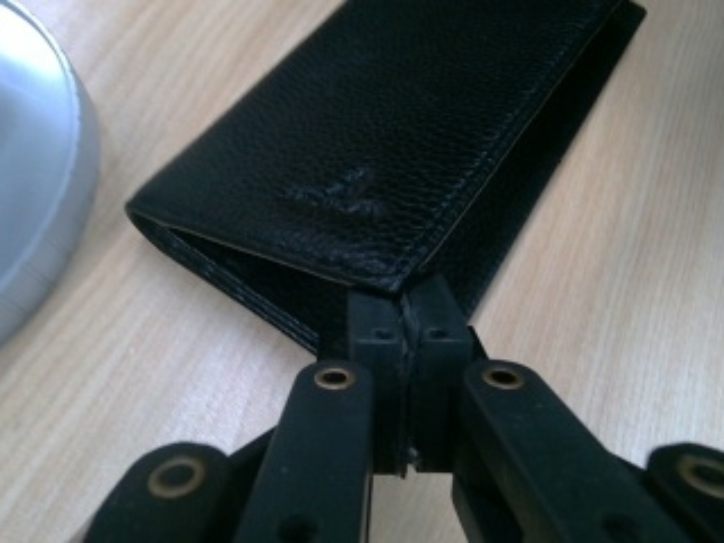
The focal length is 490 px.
What's farther from the viewpoint: the spot at pixel 39,383 or the spot at pixel 559,274? Answer: The spot at pixel 559,274 is farther.
What is the Euclidean distance between the spot at pixel 648,367 and the spot at pixel 329,424? [meters] No need to be exact. Answer: About 0.12 m.
The spot at pixel 268,234 further away than the spot at pixel 397,487? Answer: no
Can you see whether the spot at pixel 329,424 or the spot at pixel 648,367 is farther from the camera? Answer: The spot at pixel 648,367 sits farther back.
